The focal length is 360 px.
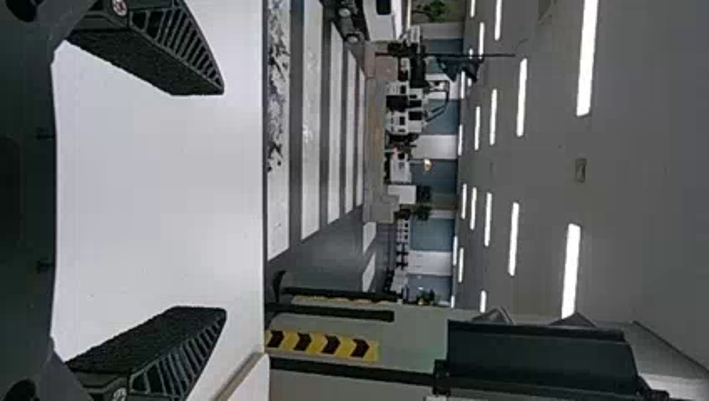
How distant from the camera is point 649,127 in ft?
8.772

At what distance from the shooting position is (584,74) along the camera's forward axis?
3703mm

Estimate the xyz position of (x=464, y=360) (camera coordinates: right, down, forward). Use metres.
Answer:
(0.434, 0.675, 1.512)

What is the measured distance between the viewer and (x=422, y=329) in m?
2.590

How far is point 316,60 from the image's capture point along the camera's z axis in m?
3.472

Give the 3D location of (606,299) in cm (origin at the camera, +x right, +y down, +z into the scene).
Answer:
(215.5, 88.7, 315.5)

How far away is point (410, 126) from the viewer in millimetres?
9404

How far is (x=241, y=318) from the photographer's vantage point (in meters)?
0.576

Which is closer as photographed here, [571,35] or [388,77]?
[571,35]

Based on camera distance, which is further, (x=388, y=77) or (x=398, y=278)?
(x=398, y=278)

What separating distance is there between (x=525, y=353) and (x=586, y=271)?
2.585m

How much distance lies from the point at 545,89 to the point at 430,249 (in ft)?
23.374

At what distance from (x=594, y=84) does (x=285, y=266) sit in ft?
11.245

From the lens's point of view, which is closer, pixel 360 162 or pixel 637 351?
pixel 637 351

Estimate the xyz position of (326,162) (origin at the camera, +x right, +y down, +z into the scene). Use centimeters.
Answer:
(-36.4, -39.5, 399.1)

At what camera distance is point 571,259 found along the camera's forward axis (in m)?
3.860

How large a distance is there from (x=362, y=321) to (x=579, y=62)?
11.797ft

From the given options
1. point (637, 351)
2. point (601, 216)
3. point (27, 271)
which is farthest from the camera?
point (601, 216)

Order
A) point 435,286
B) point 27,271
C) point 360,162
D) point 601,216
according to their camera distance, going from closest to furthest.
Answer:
point 27,271 → point 601,216 → point 360,162 → point 435,286

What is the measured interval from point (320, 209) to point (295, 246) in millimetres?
807

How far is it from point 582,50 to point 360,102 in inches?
126.12

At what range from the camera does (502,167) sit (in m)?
7.304

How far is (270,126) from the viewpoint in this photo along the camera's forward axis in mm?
2470
